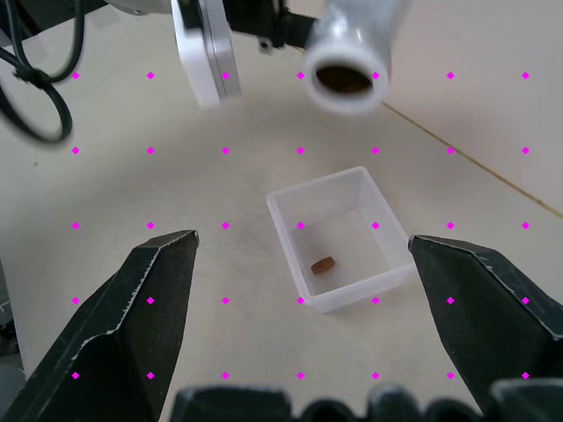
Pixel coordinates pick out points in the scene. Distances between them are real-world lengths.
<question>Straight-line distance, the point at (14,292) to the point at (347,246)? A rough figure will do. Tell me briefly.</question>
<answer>About 26 cm apart.</answer>
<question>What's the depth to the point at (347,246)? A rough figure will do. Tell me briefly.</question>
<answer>Approximately 26 cm.</answer>
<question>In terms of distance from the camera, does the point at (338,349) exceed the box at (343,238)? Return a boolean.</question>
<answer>false</answer>
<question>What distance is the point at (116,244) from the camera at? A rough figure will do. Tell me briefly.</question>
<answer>28 cm, roughly.</answer>
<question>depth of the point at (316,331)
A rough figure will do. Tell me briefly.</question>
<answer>Close to 22 cm.</answer>
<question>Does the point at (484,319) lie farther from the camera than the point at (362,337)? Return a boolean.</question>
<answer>false</answer>
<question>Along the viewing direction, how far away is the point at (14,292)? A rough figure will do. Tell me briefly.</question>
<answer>It's roughly 27 cm from the lens.</answer>
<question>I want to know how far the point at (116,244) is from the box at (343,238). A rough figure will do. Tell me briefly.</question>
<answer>~19 cm</answer>
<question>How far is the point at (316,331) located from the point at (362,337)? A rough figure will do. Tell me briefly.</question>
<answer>About 3 cm.</answer>
